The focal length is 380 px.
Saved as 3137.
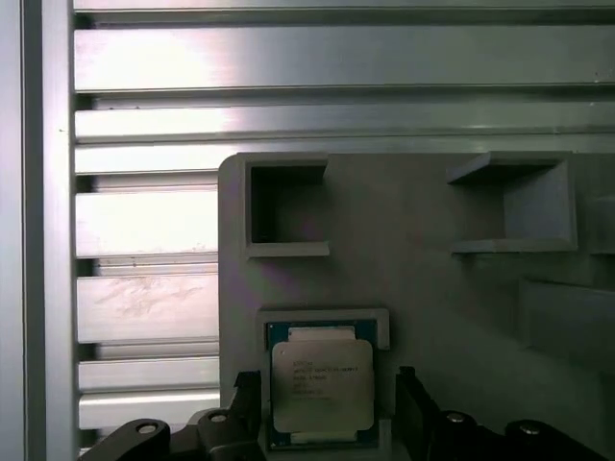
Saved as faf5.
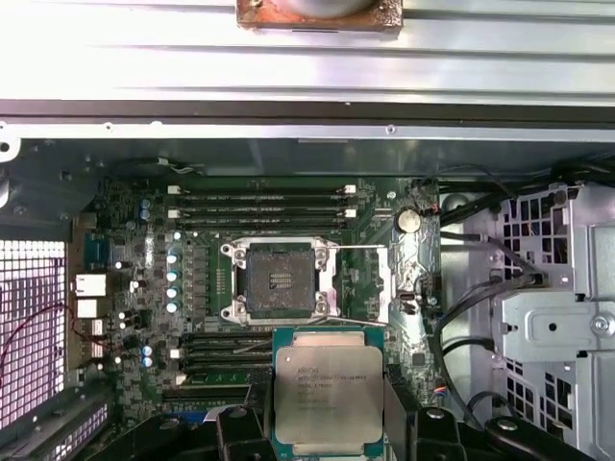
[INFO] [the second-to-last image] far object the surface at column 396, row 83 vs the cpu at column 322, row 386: The surface at column 396, row 83
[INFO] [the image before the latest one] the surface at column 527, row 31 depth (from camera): 19.2 cm
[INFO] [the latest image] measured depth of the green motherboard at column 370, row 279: 33.9 cm
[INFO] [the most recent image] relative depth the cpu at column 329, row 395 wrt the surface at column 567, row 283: -12.2 cm
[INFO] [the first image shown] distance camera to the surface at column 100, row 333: 17.9 cm
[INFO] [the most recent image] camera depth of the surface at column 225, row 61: 36.0 cm
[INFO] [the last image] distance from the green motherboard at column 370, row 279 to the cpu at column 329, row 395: 19.7 cm
